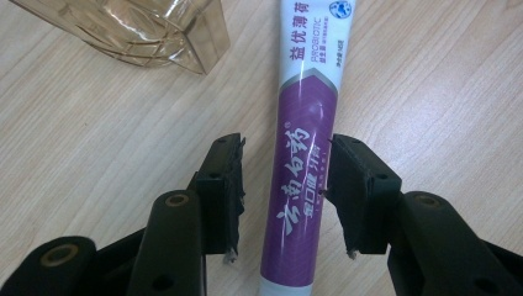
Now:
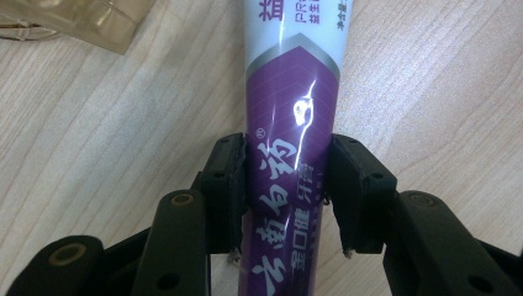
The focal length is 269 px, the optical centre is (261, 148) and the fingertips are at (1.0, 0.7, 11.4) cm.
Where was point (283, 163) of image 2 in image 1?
[301, 143]
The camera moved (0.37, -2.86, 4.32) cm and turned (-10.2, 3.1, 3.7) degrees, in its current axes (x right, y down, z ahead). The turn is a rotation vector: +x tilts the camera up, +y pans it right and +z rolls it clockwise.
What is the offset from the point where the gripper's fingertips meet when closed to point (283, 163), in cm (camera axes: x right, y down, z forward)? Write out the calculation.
Match in image 1: (301, 143)
Lens distortion: small
Without the rotation = (301, 143) rotated by (10.2, -3.1, -3.7) degrees = (285, 92)
Shift in y = 92 - 163 = -71 px
Pixels from centre = 92 - 148 = -56 px
Depth = (focal length × move down - pixels from centre × move ahead) / shift = (269 × (-2.86) - (-56) × 4.32) / (-71) = (-769.34 - (-241.92)) / (-71) = -527.42 / (-71) = 7.4 cm
Right of the camera = (x - centre x) × depth / focal length = (283 - 261) × 7.4 / 269 = 0.6 cm
Down from the camera = (y - centre y) × depth / focal length = (163 - 148) × 7.4 / 269 = 0.4 cm
Offset = (right, down, depth) - fingertips = (0.6, 0.4, 7.4) - (1.0, 0.7, 11.4) = (-0.4, -0.3, -4.0) cm
If I closed now, would that point be between the fingertips? maybe
